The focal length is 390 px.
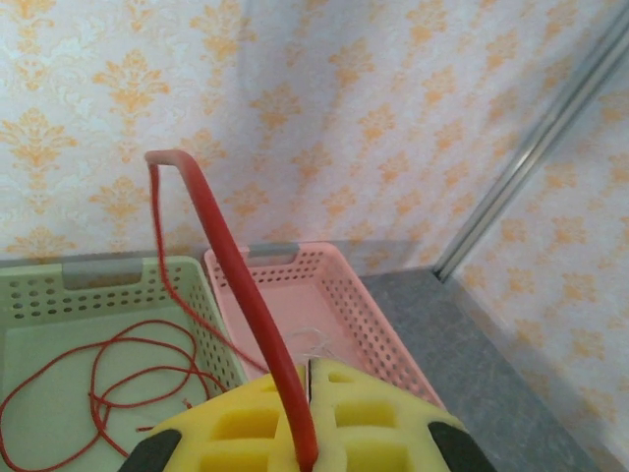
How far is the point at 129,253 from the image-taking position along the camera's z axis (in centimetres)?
45.3

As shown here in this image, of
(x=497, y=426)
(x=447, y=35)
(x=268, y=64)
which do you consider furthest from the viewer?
(x=497, y=426)

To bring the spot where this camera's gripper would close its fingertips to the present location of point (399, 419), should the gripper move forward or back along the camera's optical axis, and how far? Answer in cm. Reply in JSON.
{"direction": "back", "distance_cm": 2.7}

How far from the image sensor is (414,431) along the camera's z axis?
6.1cm

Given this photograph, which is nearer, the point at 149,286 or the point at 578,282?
the point at 149,286

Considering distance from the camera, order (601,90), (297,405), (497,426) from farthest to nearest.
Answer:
(601,90) > (497,426) > (297,405)

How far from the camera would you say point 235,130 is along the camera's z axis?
16.05 inches

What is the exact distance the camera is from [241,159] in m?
0.435

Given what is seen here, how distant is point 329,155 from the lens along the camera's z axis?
0.491 metres

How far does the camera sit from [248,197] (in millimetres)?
477

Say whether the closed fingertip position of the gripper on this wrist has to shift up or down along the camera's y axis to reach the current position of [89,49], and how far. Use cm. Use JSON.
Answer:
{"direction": "up", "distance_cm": 18.2}

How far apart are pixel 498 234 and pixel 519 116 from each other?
23.0 cm

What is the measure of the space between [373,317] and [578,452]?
0.377 m

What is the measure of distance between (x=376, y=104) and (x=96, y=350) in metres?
0.432

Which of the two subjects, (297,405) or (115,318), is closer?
(297,405)

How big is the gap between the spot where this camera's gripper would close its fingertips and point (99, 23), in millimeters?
324

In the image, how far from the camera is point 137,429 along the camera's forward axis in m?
0.390

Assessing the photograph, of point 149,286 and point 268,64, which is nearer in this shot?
point 268,64

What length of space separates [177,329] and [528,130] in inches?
24.87

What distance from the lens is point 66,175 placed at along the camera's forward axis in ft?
1.180

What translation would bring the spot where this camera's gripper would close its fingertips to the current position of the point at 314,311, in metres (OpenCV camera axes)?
(0.007, 0.079, 0.501)

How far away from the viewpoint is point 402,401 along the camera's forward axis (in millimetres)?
70

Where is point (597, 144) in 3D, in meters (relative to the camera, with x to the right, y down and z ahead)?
(0.449, -0.145, 0.599)

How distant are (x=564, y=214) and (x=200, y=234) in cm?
58.8

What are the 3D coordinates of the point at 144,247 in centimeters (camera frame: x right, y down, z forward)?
(-19.6, 1.2, 45.8)

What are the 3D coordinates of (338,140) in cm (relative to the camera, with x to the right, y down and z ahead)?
(3.6, -12.0, 48.0)

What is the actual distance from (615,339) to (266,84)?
636 millimetres
